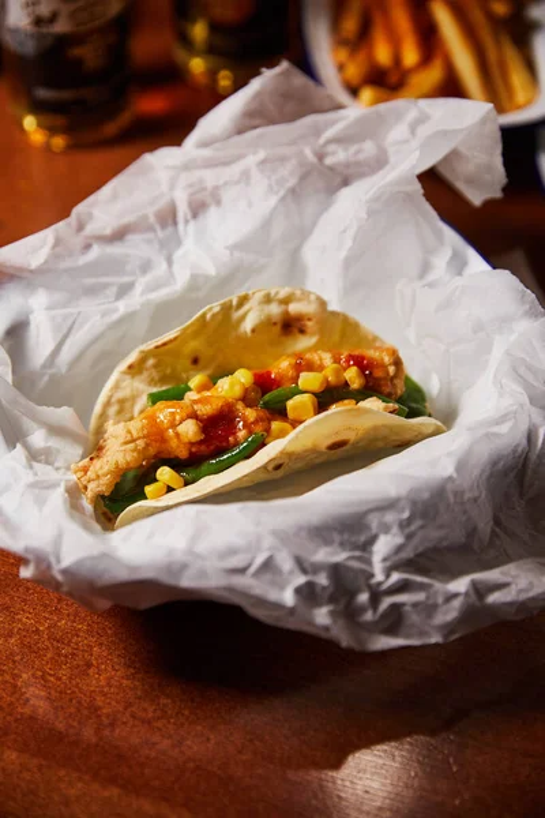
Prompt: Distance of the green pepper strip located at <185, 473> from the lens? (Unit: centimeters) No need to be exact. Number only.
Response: 58

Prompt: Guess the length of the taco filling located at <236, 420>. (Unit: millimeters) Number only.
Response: 142

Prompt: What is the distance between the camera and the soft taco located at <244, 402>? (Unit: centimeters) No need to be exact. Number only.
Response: 59

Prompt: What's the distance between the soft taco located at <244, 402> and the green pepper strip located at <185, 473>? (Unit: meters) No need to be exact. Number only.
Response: 0.04

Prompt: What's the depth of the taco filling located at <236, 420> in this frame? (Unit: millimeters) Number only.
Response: 576

